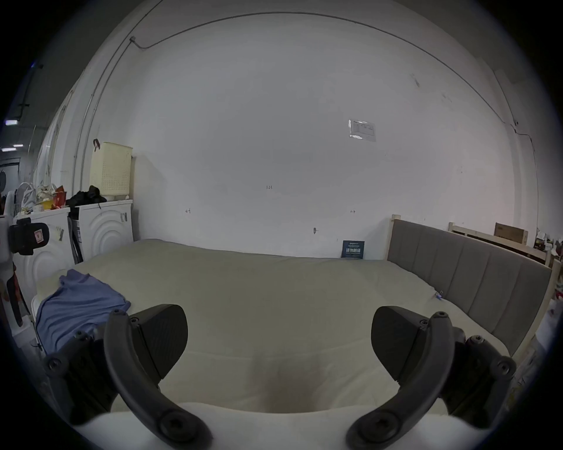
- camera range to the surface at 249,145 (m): 1.090
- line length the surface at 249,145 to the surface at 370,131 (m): 0.929
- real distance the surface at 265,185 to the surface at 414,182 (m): 1.228
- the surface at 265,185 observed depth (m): 1.132
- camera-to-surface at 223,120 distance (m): 1.062
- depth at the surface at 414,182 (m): 1.076
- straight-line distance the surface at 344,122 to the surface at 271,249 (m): 1.097
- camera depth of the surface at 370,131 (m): 1.034
